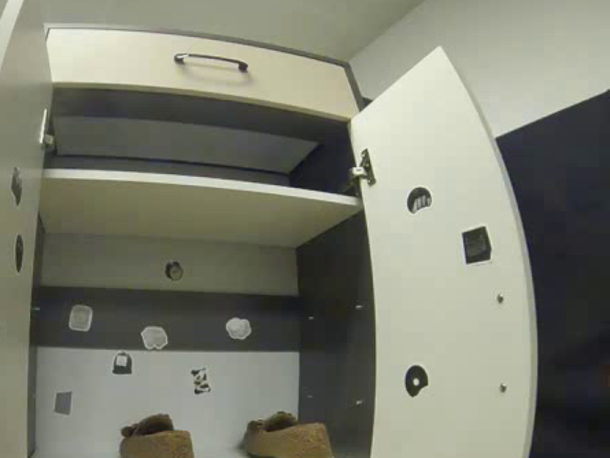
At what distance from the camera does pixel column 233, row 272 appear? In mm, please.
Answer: 801 millimeters.
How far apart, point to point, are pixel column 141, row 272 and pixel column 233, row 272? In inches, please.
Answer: 6.7 inches.
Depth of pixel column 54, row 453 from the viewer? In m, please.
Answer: 0.526 meters.
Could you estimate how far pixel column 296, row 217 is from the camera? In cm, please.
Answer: 71.6 centimeters.
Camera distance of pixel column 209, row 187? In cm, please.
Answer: 58.0 centimeters.
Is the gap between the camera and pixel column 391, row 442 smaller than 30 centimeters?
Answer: No.
